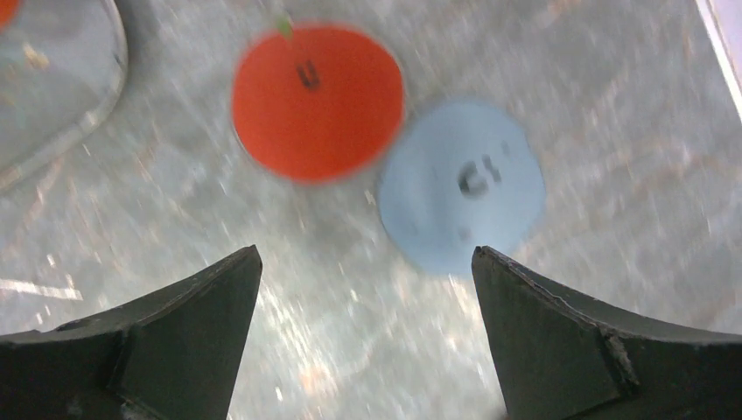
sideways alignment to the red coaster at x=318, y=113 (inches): left by 0.9
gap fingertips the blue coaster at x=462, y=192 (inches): 2.7
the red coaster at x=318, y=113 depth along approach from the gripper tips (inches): 2.9
